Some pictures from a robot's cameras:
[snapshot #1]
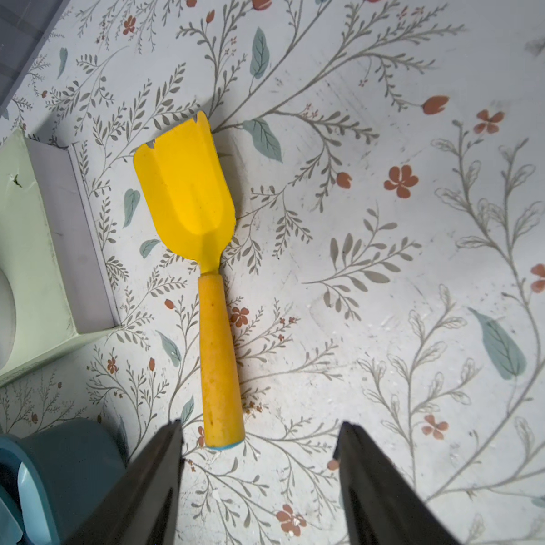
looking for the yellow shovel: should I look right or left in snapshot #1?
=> left
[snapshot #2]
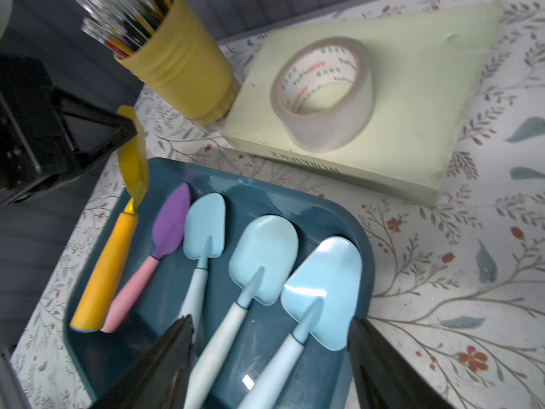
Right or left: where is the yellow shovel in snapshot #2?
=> left
